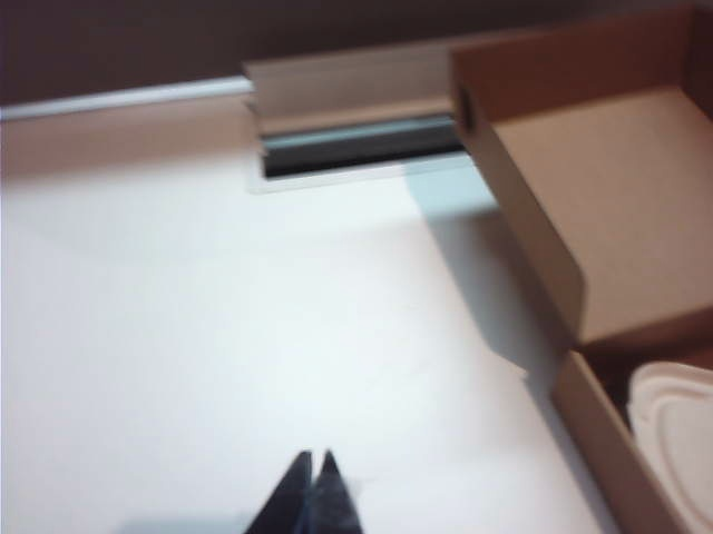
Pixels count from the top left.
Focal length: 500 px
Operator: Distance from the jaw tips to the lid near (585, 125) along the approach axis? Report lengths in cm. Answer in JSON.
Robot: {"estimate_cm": 33.0}
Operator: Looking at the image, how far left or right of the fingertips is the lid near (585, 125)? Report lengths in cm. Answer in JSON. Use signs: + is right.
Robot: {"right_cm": 17.4}
